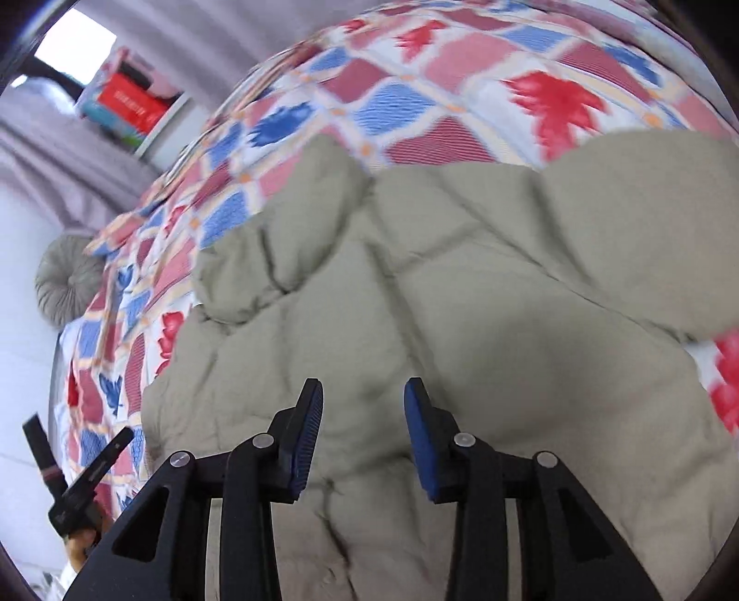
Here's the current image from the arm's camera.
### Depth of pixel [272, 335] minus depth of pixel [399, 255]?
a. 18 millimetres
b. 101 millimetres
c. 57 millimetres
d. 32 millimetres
d

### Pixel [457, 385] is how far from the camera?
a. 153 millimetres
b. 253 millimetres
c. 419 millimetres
a

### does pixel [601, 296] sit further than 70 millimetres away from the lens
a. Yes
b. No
a

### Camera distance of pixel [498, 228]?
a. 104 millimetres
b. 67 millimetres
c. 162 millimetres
c

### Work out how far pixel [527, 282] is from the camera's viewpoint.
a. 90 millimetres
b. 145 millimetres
b

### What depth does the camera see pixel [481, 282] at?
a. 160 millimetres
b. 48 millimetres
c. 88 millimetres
a

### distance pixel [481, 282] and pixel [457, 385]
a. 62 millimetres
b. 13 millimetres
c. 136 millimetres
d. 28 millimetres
a

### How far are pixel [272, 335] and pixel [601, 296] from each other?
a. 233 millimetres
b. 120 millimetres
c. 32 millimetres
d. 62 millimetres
a

